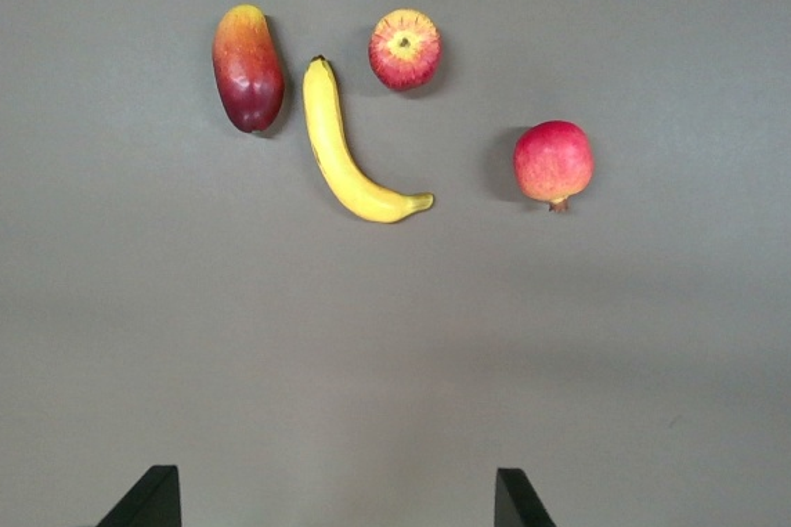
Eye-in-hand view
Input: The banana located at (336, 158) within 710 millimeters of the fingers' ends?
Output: yes
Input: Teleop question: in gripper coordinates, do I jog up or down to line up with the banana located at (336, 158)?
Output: up
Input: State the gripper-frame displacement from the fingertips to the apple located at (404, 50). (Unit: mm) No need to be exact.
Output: 41 millimeters to the right, 259 millimeters up, 358 millimeters forward
